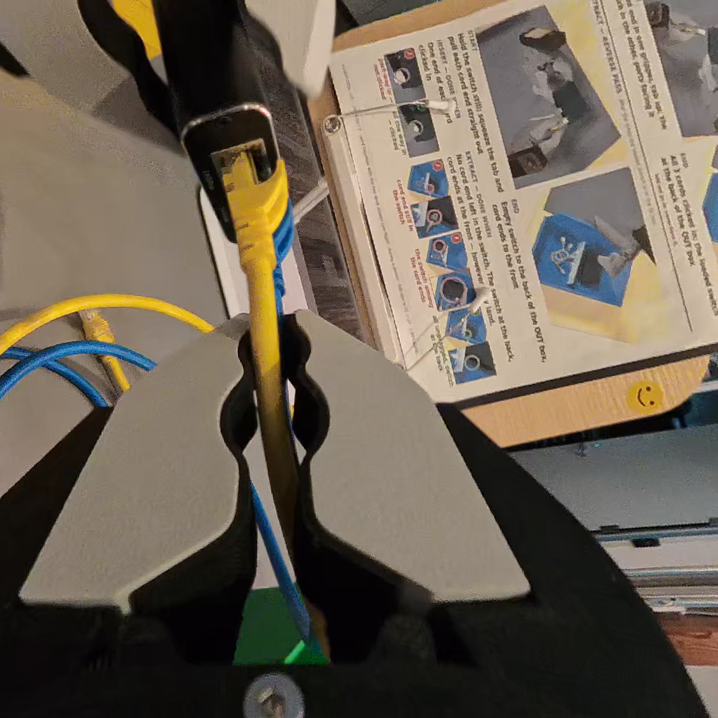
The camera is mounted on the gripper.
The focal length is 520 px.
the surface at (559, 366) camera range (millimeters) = 411
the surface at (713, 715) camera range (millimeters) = 4454
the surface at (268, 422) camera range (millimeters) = 106
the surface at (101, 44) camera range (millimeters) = 114
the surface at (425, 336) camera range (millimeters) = 402
